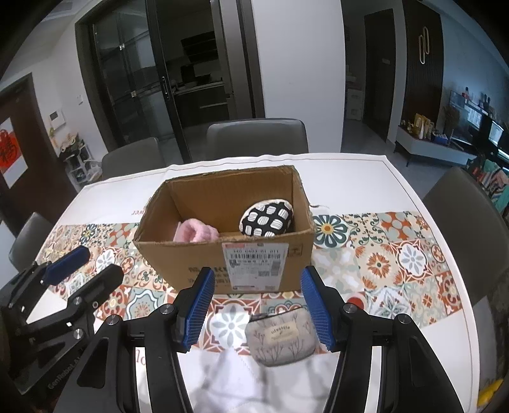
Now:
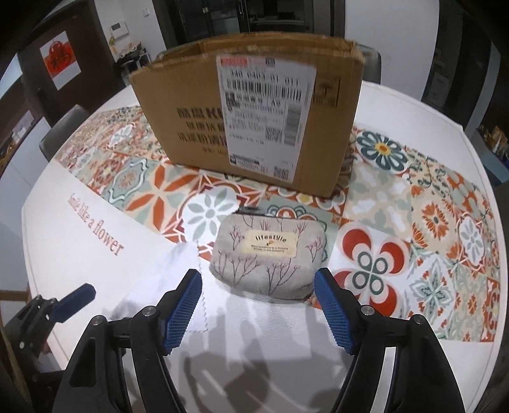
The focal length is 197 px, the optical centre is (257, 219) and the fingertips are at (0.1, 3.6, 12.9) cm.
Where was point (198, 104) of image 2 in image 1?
[208, 265]
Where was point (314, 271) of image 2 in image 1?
[312, 337]
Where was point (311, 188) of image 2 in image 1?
[290, 288]
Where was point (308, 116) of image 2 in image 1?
[285, 262]
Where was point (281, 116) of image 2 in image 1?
[268, 265]
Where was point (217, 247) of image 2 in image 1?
[253, 347]
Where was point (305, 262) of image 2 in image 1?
[306, 335]
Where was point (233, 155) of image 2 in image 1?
[235, 286]
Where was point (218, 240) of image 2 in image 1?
[250, 342]
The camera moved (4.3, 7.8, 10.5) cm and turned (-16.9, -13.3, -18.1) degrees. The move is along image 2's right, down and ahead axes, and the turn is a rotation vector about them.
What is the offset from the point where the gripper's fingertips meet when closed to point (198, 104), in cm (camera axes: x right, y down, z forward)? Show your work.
In image 1: (208, 265)
Lens distortion: too large to triangulate
Estimated depth ≈ 15.1 cm
Right of the camera ≈ -5.3 cm
Down from the camera ≈ -10.4 cm
Offset = (right, down, depth) - fingertips = (-5.3, -10.4, 15.1) - (0.1, 3.6, 12.9) = (-5.4, -14.0, 2.2) cm
Between the fingers? no
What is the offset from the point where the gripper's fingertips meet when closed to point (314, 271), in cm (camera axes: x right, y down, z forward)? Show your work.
In image 1: (312, 337)
Lens distortion: too large to triangulate
Estimated depth ≈ 14.6 cm
Right of the camera ≈ 4.5 cm
Down from the camera ≈ 4.1 cm
Offset = (right, down, depth) - fingertips = (4.5, 4.1, 14.6) - (0.1, 3.6, 12.9) = (4.4, 0.5, 1.7) cm
Between the fingers? no
